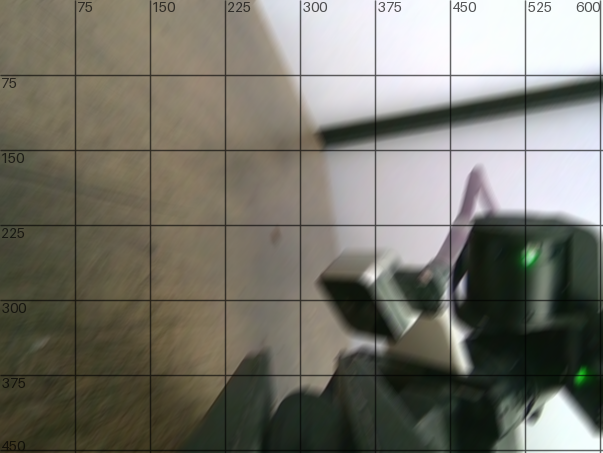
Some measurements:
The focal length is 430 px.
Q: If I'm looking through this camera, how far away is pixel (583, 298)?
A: It's 9.6 in away.
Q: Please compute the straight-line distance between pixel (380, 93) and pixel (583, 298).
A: Best guess: 19.8 in.
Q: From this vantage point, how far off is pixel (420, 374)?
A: The depth is 8.6 in.
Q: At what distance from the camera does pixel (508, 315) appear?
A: Estimated at 9.6 in.
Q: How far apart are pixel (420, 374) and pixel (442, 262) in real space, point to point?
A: It comes to 2.3 in.
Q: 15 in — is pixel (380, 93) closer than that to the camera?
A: Nope
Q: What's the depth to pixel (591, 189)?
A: It's about 28.3 in away.
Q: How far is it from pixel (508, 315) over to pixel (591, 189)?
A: Around 24.2 in.
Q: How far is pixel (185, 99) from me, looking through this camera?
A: I'd say 7.0 in.
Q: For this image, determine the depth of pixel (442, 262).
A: I'd say 8.4 in.
